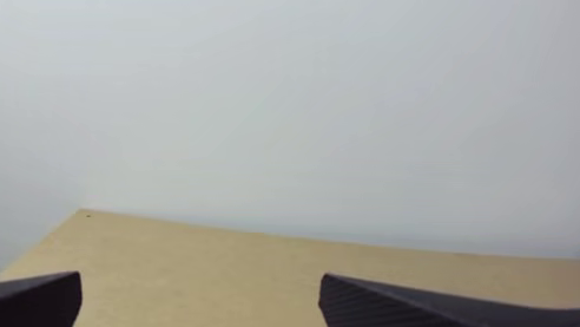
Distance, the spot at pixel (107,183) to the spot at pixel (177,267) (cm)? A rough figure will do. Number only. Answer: 20
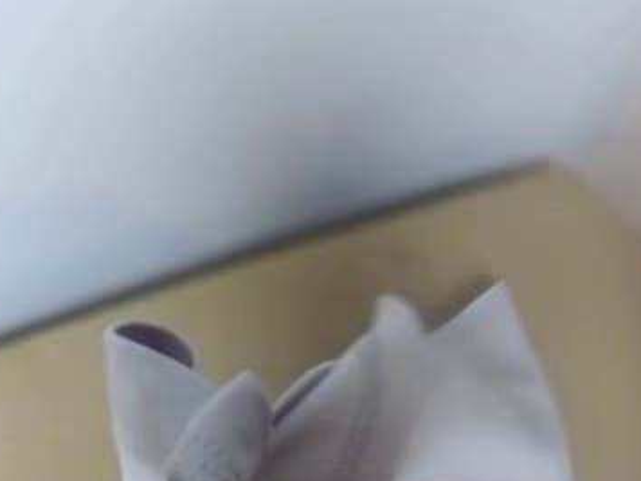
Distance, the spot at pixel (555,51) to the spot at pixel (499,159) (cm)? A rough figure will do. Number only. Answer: 14
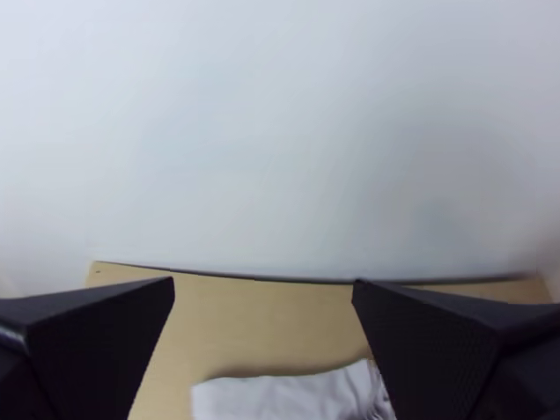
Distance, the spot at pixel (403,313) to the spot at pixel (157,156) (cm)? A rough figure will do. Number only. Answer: 40
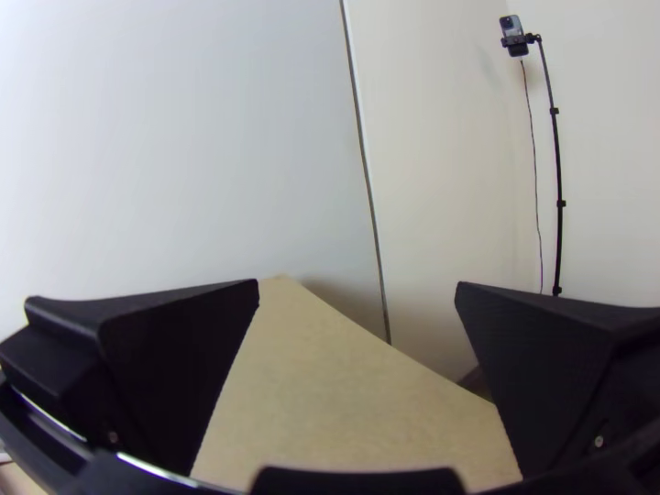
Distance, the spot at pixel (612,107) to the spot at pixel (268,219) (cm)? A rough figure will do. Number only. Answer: 112
